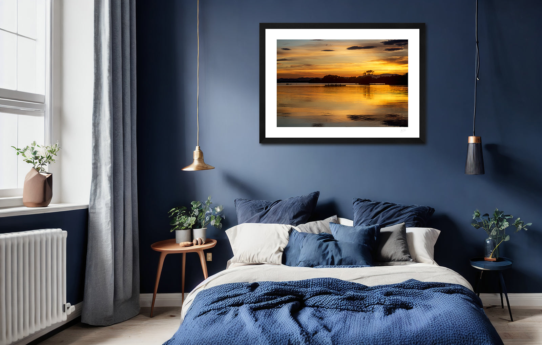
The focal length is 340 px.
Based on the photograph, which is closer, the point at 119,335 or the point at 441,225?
the point at 119,335

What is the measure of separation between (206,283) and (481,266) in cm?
217

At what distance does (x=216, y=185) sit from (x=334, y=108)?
1285 mm

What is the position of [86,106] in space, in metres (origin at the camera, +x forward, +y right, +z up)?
(2.82, -1.52, 0.55)

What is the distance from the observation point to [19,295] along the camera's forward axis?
2098 millimetres

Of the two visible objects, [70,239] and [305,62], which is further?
[305,62]

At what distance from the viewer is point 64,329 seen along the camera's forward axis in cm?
260

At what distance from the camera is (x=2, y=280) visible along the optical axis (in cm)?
199

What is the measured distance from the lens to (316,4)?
3098mm

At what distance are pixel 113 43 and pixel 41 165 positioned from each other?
110cm

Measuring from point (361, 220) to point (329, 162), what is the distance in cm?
60

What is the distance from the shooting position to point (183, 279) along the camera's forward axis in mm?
2990

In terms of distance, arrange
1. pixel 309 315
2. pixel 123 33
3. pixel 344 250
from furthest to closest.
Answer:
1. pixel 123 33
2. pixel 344 250
3. pixel 309 315

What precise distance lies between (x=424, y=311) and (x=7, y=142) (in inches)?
116

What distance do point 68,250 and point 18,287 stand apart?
463mm

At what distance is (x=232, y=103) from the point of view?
10.3ft

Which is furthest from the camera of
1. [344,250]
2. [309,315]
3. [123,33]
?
[123,33]

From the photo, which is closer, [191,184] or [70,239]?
[70,239]

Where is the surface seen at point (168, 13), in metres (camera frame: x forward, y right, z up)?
(3.13, -0.94, 1.46)

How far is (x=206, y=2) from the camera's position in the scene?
10.3 ft

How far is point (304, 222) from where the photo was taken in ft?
9.41

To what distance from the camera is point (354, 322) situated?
154 centimetres

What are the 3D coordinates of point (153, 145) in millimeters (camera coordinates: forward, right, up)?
(3150, -1086, 245)
